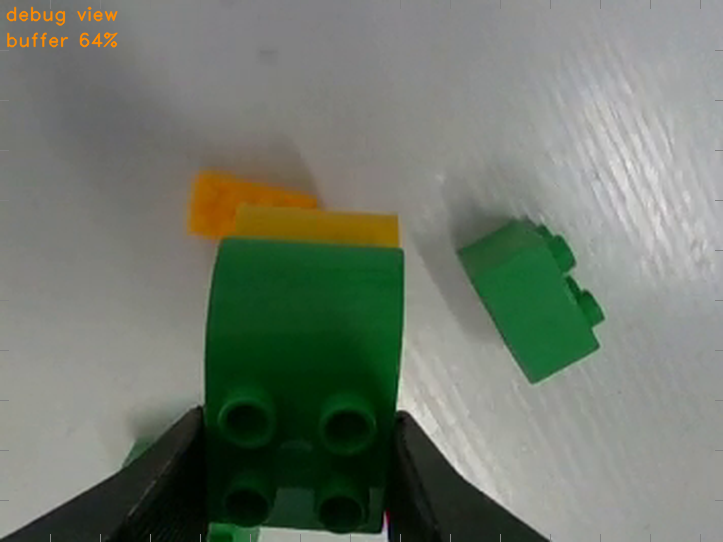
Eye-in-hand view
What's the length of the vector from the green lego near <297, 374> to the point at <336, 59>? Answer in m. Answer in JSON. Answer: {"estimate_m": 0.105}
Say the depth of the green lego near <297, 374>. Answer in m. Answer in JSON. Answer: {"estimate_m": 0.127}
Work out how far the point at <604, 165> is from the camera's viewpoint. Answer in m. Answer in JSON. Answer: {"estimate_m": 0.213}
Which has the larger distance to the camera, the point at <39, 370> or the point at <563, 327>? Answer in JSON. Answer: {"estimate": "point at <39, 370>"}
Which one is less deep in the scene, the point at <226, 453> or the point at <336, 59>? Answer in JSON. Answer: {"estimate": "point at <226, 453>"}
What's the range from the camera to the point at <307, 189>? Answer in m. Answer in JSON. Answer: {"estimate_m": 0.213}
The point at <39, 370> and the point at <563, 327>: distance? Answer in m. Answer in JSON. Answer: {"estimate_m": 0.145}
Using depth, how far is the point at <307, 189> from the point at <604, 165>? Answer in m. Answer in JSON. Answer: {"estimate_m": 0.078}
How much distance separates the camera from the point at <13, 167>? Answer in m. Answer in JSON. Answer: {"estimate_m": 0.210}
